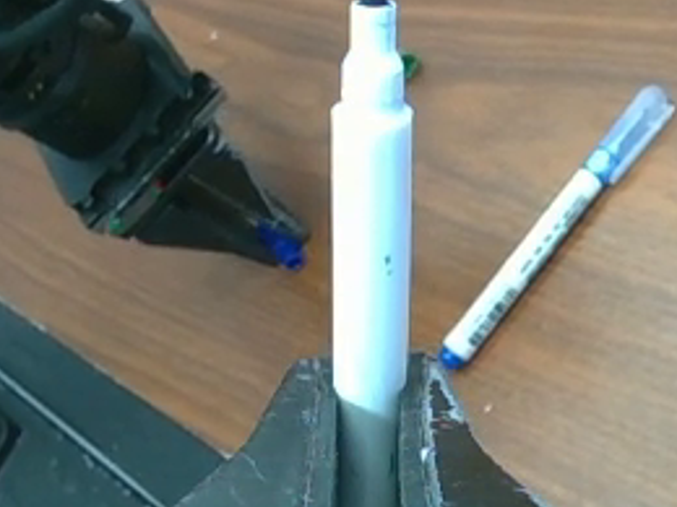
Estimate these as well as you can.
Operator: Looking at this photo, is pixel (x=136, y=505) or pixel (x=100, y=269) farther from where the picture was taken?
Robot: pixel (x=100, y=269)
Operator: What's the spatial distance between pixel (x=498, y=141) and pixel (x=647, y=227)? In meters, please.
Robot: 0.085
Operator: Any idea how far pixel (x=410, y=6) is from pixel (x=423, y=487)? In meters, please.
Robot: 0.438
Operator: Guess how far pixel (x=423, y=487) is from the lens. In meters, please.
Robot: 0.098
